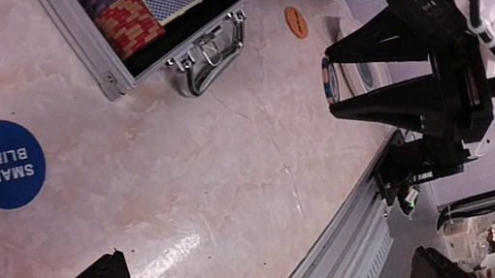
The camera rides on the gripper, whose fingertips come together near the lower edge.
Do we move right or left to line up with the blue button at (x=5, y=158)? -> Left
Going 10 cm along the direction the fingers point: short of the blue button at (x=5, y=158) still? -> No
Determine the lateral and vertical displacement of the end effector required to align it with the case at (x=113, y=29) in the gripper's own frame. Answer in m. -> Left: 0.094 m, up: 0.043 m
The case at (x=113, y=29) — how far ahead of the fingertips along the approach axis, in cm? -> 13.4 cm
